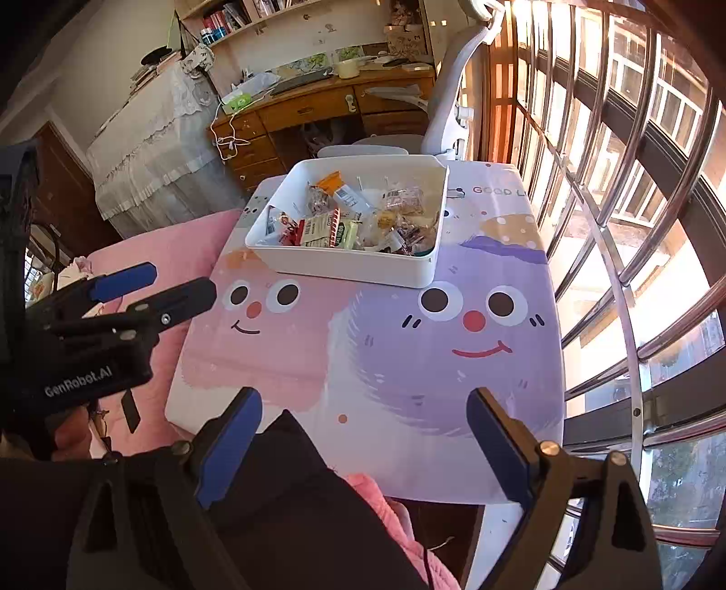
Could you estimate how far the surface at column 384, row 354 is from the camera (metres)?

0.371 m

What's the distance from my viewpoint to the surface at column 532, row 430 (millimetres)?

275 mm

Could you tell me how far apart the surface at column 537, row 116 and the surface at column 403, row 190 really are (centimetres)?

45.2 cm

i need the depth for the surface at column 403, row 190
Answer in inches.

18.0 in

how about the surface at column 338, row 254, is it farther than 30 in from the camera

no

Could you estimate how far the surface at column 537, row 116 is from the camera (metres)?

0.460 m

